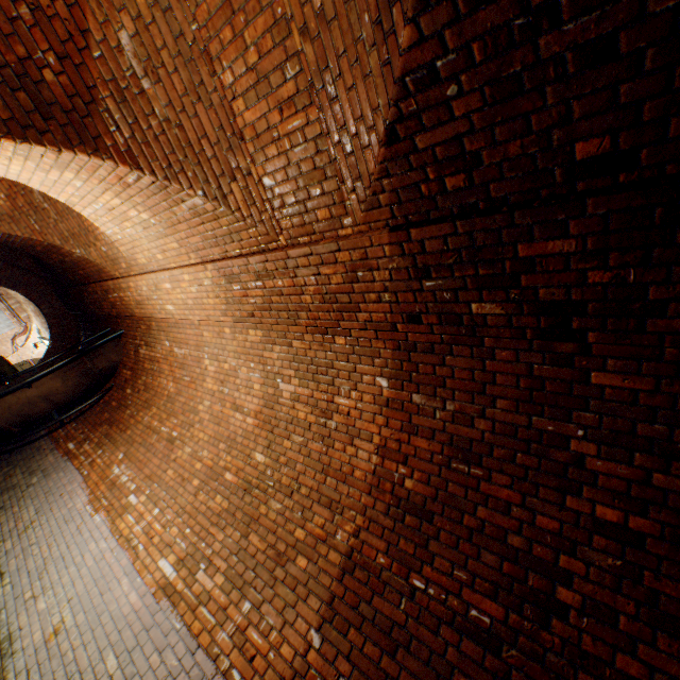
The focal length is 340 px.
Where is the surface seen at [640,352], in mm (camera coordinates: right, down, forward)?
(1665, 68, 1886)

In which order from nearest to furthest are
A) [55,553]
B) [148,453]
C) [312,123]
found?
[312,123], [55,553], [148,453]

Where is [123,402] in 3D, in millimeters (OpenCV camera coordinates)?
(-4757, 1368, 7480)

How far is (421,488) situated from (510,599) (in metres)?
0.90

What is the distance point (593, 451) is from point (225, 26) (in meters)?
3.69

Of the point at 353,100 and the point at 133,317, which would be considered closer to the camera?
the point at 353,100

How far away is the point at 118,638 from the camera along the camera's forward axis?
3.33m

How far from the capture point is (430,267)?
2.27 metres

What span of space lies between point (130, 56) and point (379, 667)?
499cm

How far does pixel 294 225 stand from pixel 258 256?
57 centimetres

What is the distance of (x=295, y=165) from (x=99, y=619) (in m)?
4.90

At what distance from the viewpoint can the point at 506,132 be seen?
1.63m

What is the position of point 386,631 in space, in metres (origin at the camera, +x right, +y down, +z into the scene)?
(0.35, 2.19, 2.55)

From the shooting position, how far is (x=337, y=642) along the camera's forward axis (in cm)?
265

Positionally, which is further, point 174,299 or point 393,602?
point 174,299

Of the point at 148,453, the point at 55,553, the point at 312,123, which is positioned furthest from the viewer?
the point at 148,453

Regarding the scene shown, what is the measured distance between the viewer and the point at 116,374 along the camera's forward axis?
27.6ft

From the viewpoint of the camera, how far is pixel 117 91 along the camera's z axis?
9.29 ft

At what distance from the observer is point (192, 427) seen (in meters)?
5.43

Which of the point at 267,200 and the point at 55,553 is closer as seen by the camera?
the point at 267,200

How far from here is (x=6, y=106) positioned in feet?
9.14

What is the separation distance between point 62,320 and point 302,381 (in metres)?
11.2

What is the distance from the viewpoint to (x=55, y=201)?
19.7 feet
